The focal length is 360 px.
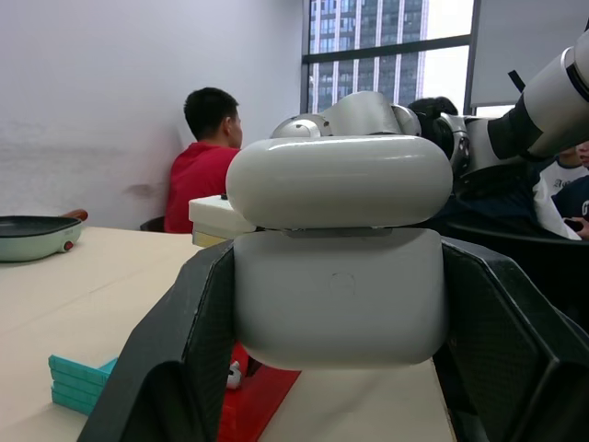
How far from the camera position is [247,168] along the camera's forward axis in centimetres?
7.9

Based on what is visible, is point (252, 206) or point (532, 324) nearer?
point (532, 324)

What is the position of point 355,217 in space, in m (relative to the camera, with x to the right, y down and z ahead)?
(0.014, -0.002, 0.079)

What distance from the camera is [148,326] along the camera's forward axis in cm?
6.4

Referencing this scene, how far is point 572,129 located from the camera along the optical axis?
0.28 metres

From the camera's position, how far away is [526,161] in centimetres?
33.2

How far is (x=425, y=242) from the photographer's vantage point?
8.5 centimetres

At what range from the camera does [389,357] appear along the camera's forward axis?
79mm

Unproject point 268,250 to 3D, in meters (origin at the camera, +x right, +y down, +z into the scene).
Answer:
(-0.006, 0.006, 0.087)

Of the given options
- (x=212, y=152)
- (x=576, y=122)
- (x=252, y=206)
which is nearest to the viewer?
(x=252, y=206)

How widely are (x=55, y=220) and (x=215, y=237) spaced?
0.70 meters

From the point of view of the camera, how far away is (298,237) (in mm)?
88

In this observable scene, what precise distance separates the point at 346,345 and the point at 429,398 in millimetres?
237

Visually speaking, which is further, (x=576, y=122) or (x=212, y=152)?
(x=212, y=152)

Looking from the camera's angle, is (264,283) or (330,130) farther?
(330,130)

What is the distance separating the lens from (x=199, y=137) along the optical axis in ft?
4.11

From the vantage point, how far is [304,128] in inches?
11.23

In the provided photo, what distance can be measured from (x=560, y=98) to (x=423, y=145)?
278mm

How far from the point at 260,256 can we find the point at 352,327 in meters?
0.03

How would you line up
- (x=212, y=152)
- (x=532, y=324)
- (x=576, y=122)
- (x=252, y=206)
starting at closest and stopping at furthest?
(x=532, y=324)
(x=252, y=206)
(x=576, y=122)
(x=212, y=152)

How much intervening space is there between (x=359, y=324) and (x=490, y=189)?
0.35 metres

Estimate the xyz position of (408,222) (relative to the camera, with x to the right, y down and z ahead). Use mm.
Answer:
(26, -1, 82)

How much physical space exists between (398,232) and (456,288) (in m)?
0.02
